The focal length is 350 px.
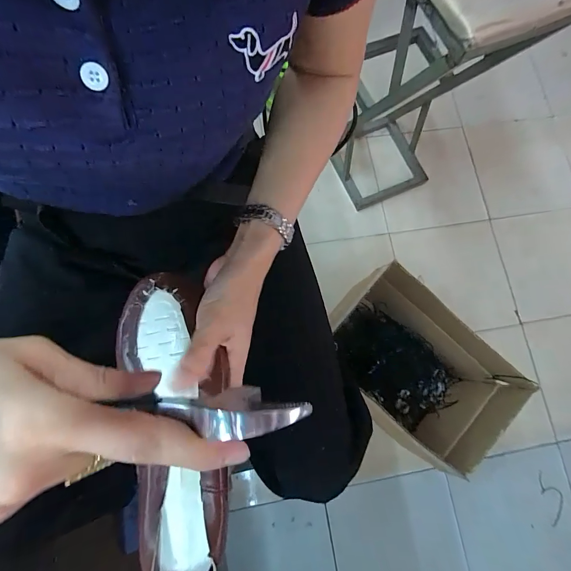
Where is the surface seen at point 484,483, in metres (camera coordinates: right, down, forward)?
(0.682, 0.681, 1.196)

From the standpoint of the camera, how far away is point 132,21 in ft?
0.546

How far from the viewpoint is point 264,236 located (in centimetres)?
30.1

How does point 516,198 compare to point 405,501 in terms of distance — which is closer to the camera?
point 405,501

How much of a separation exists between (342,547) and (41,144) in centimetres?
125.8

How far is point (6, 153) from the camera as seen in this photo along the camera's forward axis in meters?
0.175

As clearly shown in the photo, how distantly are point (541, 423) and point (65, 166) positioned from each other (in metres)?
1.474

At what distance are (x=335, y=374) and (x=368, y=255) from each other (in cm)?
96.7

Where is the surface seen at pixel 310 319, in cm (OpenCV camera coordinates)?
(3.0, 4.1, 41.9)

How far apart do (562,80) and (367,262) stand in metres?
1.212

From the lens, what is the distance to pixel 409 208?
133.0 centimetres

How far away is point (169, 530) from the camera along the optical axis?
0.246 meters

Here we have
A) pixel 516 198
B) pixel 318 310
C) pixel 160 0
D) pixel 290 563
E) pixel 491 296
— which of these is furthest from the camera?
pixel 516 198

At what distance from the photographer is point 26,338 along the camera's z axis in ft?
0.510

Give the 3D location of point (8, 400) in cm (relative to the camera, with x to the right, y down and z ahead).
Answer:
(-10.8, 4.5, 13.3)

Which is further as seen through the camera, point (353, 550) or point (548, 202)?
point (548, 202)

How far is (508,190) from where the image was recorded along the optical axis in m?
1.457

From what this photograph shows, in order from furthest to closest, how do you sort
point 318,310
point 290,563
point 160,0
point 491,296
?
point 491,296 → point 290,563 → point 318,310 → point 160,0

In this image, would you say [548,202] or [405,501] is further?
[548,202]

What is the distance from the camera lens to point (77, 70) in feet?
0.563

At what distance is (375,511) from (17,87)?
130.0 centimetres

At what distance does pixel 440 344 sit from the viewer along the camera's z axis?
1048mm

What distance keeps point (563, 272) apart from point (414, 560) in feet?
3.711
